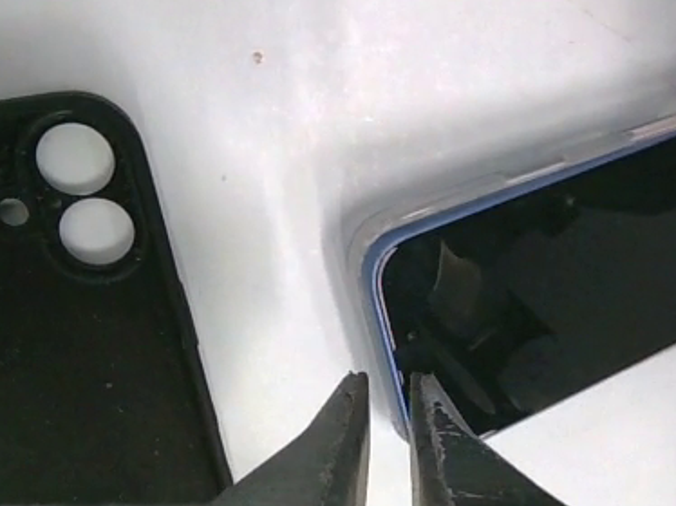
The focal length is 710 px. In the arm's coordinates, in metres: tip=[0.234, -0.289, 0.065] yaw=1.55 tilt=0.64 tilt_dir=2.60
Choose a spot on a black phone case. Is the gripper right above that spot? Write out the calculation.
Black phone case: at (11, 373)
Going straight down, the gripper lands at: (317, 312)
Error right in the image ≈ -0.077 m
Error up in the image ≈ -0.005 m
Image right, in the arm's axes = (cos(yaw), sin(yaw)) = (cos(1.55), sin(1.55)) = (0.021, 1.000)
Image up, in the arm's axes = (-sin(yaw), cos(yaw)) = (-1.000, 0.021)
Move = error right * image right + error up * image up = -0.077 * (0.021, 1.000) + (-0.005) * (-1.000, 0.021) = (0.003, -0.077) m
New position = tip + move = (0.234, -0.289) + (0.003, -0.077) = (0.237, -0.366) m
Length of the move = sqrt(0.003^2 + (-0.077)^2) = 0.077 m
Lined up (within 0.02 m)? 0.077 >= 0.02, so no
